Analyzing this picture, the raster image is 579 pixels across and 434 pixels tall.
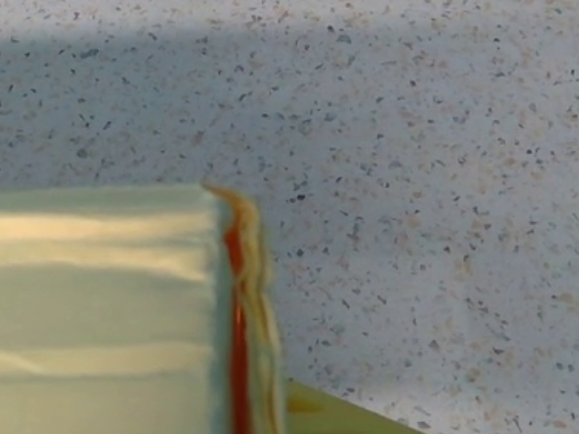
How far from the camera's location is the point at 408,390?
19.6 centimetres

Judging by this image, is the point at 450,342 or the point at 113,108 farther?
the point at 113,108

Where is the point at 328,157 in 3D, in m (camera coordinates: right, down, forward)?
(0.014, -0.022, 0.221)

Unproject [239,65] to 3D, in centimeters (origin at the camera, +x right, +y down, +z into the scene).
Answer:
(-2.0, -5.9, 23.2)

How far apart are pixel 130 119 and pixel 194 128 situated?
0.03m

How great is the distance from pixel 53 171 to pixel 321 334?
4.43 inches

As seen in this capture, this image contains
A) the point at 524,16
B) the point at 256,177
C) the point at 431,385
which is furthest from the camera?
the point at 524,16

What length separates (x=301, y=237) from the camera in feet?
0.69

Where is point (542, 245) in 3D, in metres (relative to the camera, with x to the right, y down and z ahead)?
(0.085, 0.009, 0.213)

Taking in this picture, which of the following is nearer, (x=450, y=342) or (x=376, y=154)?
(x=450, y=342)

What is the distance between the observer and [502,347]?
20.1 cm

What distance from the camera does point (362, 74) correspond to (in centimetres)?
23.3

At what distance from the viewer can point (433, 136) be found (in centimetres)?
22.5

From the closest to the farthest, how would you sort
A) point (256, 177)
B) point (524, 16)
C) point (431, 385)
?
point (431, 385) → point (256, 177) → point (524, 16)

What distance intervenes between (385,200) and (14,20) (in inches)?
6.57

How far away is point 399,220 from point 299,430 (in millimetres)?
146

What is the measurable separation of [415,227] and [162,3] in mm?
135

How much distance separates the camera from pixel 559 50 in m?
0.24

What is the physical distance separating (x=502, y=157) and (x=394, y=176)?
3.9cm

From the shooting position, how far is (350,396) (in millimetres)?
194

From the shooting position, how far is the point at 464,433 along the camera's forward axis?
0.631ft

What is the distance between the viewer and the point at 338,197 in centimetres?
21.6

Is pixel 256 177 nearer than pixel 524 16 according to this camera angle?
Yes
